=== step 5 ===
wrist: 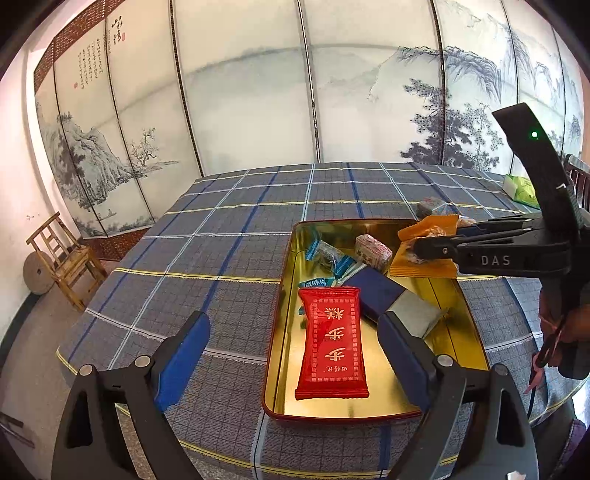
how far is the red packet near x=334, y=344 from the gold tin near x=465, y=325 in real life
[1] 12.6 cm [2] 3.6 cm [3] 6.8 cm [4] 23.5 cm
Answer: [1]
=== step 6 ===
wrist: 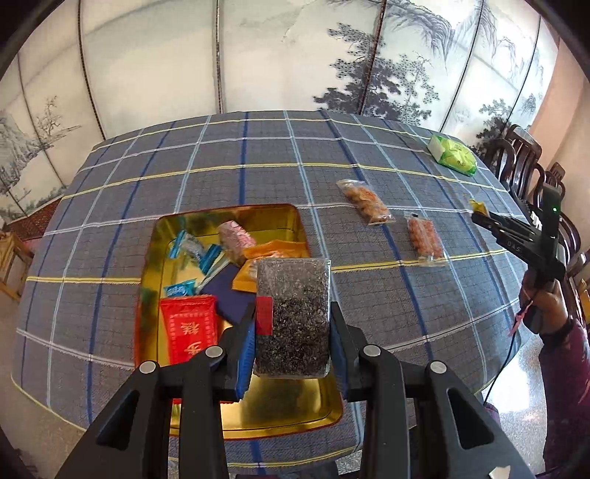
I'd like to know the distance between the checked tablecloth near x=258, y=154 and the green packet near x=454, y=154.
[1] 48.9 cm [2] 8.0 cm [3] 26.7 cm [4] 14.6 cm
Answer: [1]
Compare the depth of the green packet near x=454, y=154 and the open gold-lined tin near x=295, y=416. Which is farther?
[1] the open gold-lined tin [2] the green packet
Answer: [2]
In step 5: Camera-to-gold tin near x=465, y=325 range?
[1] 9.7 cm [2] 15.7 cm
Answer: [2]
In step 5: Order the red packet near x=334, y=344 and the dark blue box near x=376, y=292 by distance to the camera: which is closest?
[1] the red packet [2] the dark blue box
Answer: [1]
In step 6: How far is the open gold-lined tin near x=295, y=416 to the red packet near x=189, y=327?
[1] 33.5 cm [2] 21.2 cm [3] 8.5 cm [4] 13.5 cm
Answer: [4]
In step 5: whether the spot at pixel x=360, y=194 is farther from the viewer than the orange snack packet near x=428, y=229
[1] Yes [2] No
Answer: [1]
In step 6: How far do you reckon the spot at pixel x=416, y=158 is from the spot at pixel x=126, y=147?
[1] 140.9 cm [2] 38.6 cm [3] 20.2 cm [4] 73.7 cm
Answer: [4]
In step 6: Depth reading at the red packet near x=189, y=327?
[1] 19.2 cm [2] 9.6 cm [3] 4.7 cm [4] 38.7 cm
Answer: [1]
